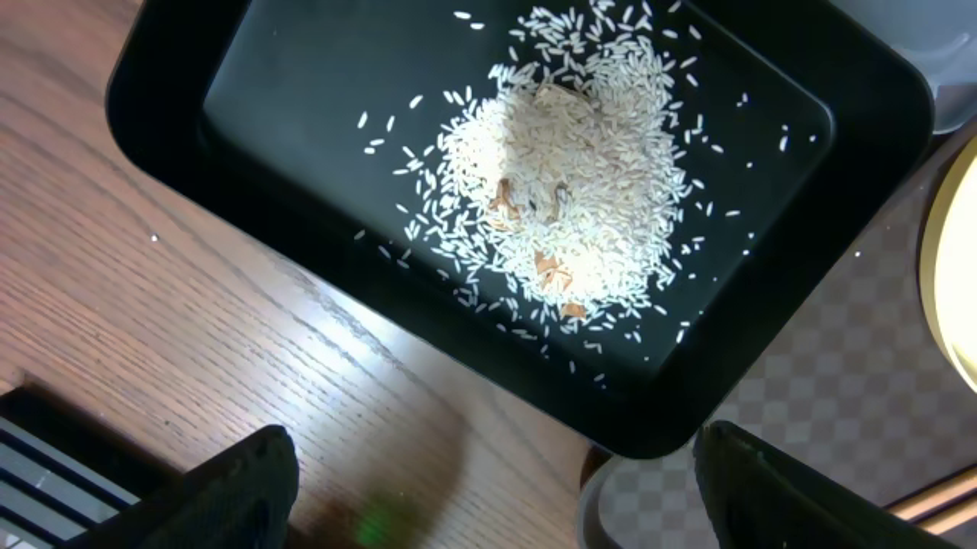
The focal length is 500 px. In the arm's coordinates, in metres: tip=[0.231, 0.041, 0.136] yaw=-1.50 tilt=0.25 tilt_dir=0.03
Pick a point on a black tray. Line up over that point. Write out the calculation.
Black tray: pixel (235, 113)
Spot straight below the gripper: (486, 282)
Offset right in the picture ≈ -0.113 m
Offset up in the picture ≈ 0.076 m
Picture right, in the arm's axes = (cos(yaw), sin(yaw)) = (cos(-1.50), sin(-1.50)) = (0.071, -0.997)
Picture up, in the arm's axes = (-sin(yaw), cos(yaw)) = (0.997, 0.071)
Move = offset right * picture right + offset up * picture up = -0.113 * (0.071, -0.997) + 0.076 * (0.997, 0.071) = (0.068, 0.118) m
Goal = tip + move = (0.231, 0.041) + (0.068, 0.118) = (0.299, 0.159) m
Distance to move = sqrt(0.068^2 + 0.118^2) = 0.136 m
Lined up before moving (within 0.02 m)? 0.136 >= 0.02, so no
